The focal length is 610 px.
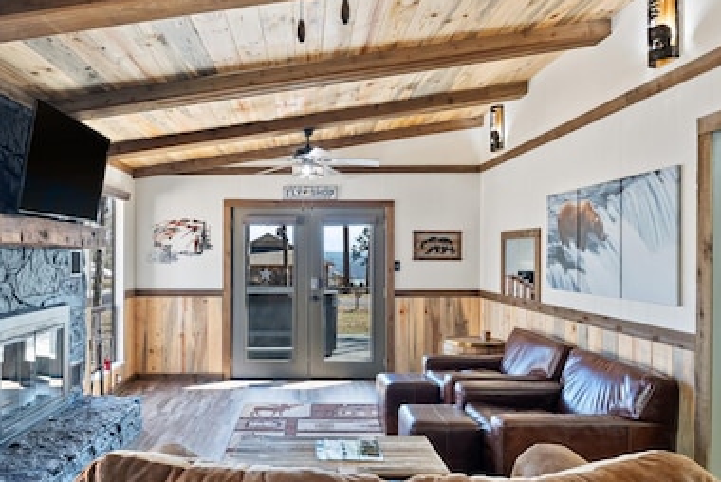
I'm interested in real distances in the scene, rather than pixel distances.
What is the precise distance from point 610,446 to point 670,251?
1130mm

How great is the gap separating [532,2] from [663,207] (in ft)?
4.69

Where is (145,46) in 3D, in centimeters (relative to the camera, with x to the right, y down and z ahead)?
(-125, -112, 345)

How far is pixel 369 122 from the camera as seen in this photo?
255 inches

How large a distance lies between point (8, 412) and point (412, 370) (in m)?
4.56

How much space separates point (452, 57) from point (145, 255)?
4.24m

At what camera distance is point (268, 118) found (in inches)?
225

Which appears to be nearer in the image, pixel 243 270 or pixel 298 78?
pixel 298 78

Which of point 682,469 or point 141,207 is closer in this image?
point 682,469

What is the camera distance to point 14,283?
12.1 ft

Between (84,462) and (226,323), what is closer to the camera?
(84,462)

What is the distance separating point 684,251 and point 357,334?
423 cm

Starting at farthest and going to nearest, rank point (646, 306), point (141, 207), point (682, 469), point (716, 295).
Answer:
point (141, 207)
point (646, 306)
point (716, 295)
point (682, 469)

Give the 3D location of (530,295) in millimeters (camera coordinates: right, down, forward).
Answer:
(1538, 505, 5760)

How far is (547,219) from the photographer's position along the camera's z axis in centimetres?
533

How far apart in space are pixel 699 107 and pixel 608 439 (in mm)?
1810

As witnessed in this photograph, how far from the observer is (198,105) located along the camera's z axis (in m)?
4.68

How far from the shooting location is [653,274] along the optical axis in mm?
3724

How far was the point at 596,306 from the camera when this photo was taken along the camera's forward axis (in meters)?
4.46

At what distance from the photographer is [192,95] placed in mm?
4194

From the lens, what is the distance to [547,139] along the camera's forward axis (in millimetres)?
5317

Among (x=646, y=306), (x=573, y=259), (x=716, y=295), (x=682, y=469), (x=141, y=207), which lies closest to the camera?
(x=682, y=469)

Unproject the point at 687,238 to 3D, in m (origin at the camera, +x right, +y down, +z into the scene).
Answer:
(1.74, -0.01, 3.46)
